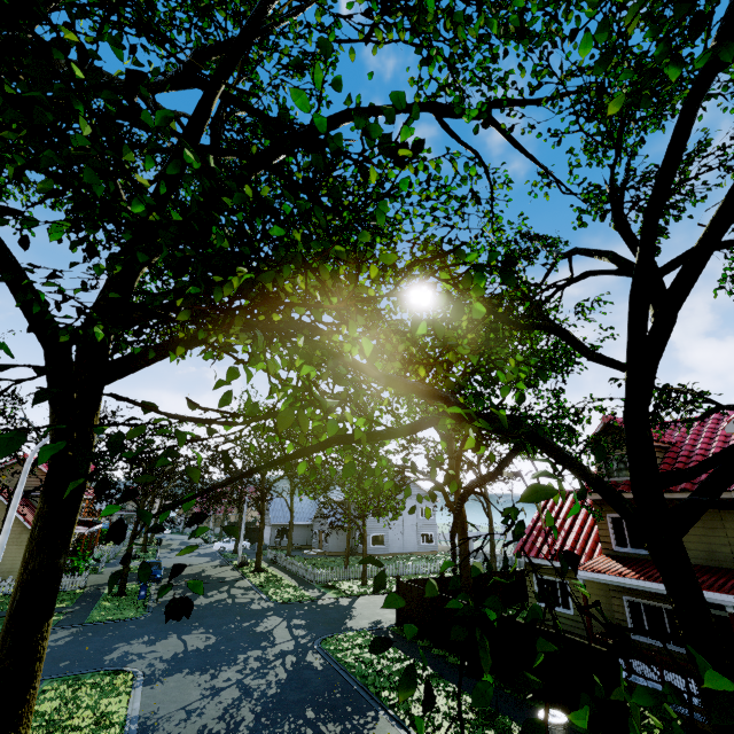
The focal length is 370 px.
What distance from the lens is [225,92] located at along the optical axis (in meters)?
9.02

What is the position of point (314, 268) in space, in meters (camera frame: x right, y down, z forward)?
(-0.62, -1.17, 4.38)

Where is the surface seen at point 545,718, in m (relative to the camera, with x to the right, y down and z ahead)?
(0.86, 1.69, 1.76)

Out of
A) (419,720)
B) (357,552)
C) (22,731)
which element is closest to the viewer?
(419,720)

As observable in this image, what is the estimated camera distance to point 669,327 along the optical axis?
288 inches

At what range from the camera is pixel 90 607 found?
21.9m

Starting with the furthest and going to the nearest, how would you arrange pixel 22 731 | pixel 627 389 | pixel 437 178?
pixel 437 178 → pixel 627 389 → pixel 22 731

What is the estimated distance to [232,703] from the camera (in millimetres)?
11633

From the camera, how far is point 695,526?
12898 mm

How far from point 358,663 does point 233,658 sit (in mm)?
5123

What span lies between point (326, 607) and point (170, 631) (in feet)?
28.6

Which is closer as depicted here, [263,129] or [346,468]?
[346,468]

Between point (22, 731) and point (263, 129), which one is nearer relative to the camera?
point (263, 129)

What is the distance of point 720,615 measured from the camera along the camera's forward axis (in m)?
12.0

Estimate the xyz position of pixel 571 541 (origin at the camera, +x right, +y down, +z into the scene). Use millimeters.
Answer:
(9927, 8481, 17797)

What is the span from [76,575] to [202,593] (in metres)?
32.5

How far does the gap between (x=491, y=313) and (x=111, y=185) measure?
759 centimetres

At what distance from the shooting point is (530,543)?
1948 cm

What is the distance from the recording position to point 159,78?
9078 millimetres

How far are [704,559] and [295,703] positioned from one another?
569 inches

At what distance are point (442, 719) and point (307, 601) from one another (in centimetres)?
1536

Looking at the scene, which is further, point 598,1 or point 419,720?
point 419,720

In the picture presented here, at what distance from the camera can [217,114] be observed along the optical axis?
32.6ft
